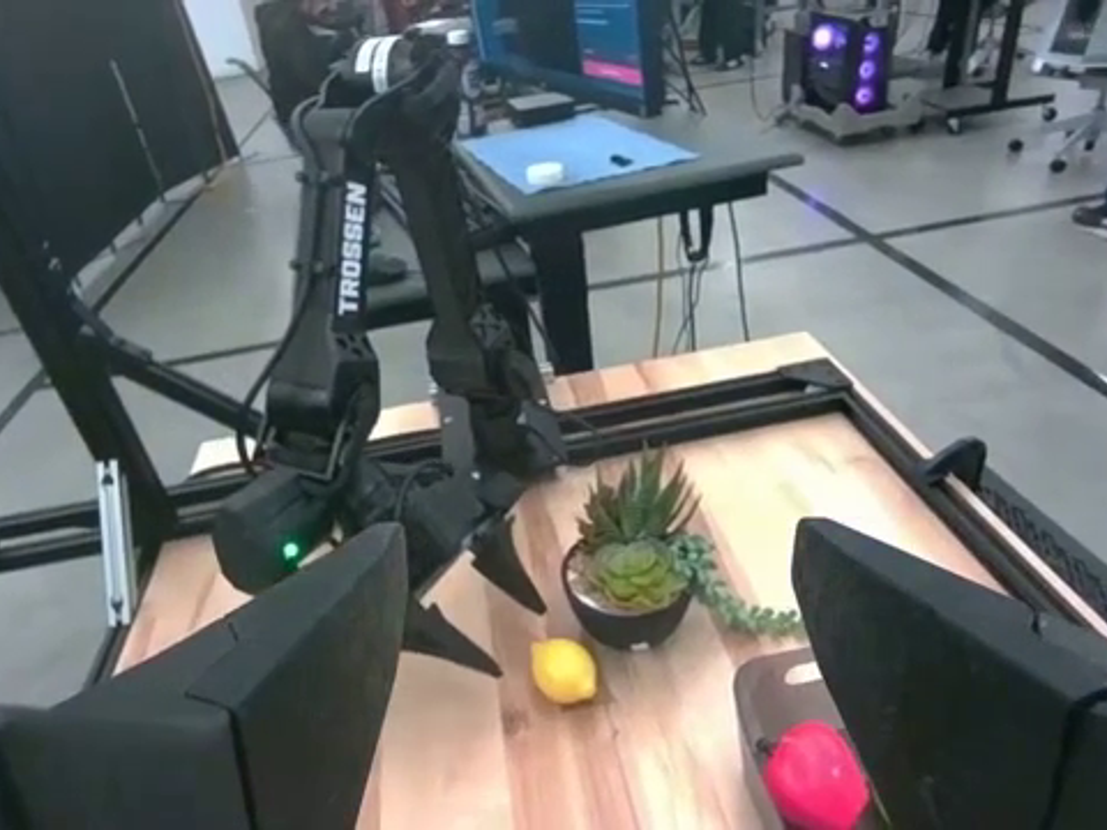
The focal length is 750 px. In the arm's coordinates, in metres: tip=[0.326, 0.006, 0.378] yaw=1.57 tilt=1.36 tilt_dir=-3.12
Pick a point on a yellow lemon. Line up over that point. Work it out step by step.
Yellow lemon: pixel (561, 658)
Spot straight below the gripper: below the image
Offset right in the image ≈ -0.021 m
Offset up in the image ≈ 0.277 m
Image right, in the arm's axes = (cos(yaw), sin(yaw)) = (cos(1.57), sin(1.57)) = (0.001, 1.000)
Image up, in the arm's axes = (-sin(yaw), cos(yaw)) = (-1.000, 0.001)
Move = offset right * image right + offset up * image up = -0.021 * (0.001, 1.000) + 0.277 * (-1.000, 0.001) = (-0.277, -0.021) m
New position = tip + move = (0.326, 0.006) + (-0.277, -0.021) = (0.049, -0.015) m
Length of the move = sqrt((-0.277)^2 + (-0.021)^2) = 0.278 m
Lined up already (within 0.02 m)? 0.278 >= 0.02, so no
